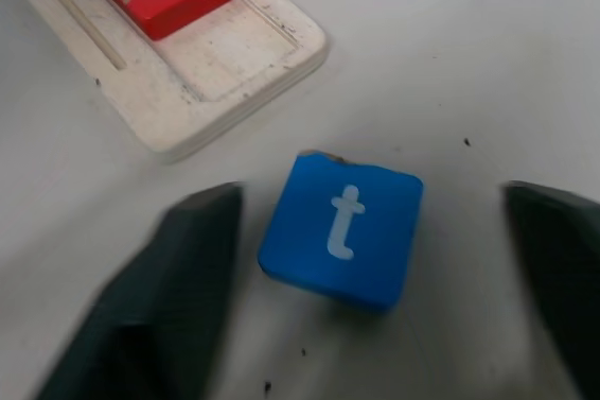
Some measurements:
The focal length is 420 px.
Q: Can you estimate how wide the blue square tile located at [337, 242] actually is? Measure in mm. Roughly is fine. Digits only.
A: 31
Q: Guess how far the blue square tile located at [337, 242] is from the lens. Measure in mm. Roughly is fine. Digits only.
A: 91
